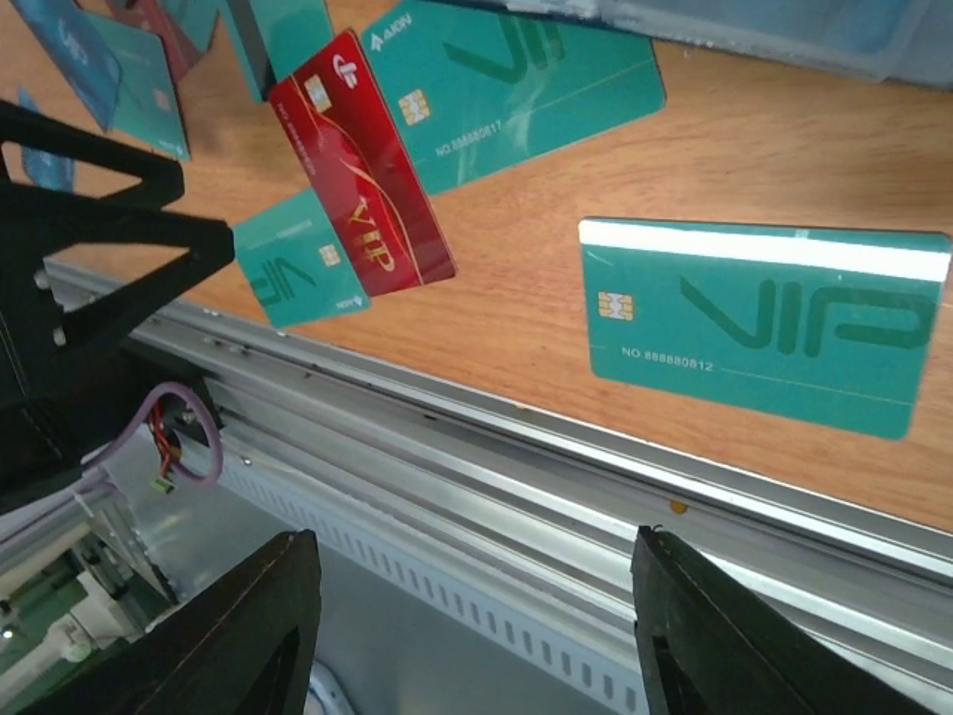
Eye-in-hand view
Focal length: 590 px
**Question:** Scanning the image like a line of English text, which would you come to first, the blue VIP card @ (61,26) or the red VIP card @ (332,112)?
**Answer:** the blue VIP card

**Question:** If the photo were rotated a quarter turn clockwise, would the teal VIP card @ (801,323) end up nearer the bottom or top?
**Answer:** bottom

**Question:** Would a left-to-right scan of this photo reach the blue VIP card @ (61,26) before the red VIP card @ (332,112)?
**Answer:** yes

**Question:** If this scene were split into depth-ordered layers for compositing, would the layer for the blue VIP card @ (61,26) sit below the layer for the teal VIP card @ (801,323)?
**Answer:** yes

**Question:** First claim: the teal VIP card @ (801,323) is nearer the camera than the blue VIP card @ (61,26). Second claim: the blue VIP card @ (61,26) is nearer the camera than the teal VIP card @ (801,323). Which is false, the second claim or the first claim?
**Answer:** the second claim

